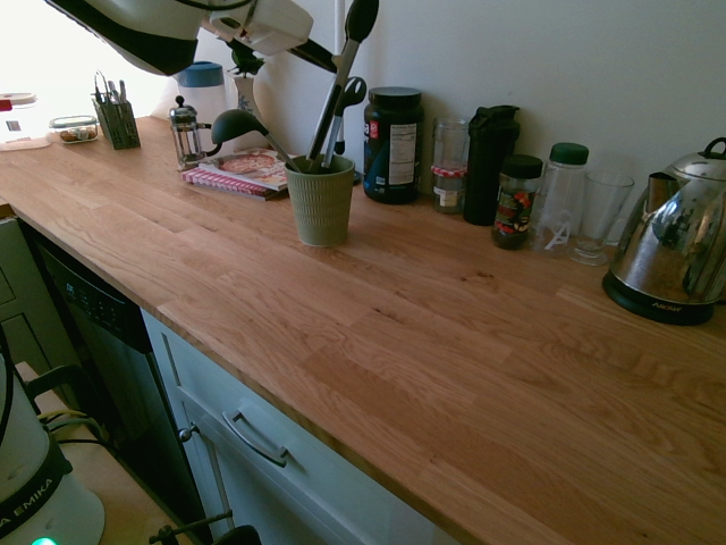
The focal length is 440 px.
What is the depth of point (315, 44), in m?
0.691
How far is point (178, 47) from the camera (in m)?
0.521
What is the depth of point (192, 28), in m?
0.527
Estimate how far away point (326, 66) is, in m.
0.716
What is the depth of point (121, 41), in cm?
48.6
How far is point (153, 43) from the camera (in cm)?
50.0
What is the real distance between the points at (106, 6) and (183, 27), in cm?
8.5
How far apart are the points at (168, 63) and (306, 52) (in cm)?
23.4
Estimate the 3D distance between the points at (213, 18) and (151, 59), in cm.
13.6
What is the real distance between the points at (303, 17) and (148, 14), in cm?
19.6
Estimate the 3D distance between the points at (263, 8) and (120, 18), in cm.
18.0
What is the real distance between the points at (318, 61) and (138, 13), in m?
0.288
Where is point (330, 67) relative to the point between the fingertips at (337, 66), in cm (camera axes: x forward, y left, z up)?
-1.4, 1.0, -0.8
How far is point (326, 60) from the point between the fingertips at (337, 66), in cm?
2.8
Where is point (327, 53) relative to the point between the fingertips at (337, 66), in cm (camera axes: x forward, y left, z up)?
-2.6, 1.5, 0.8
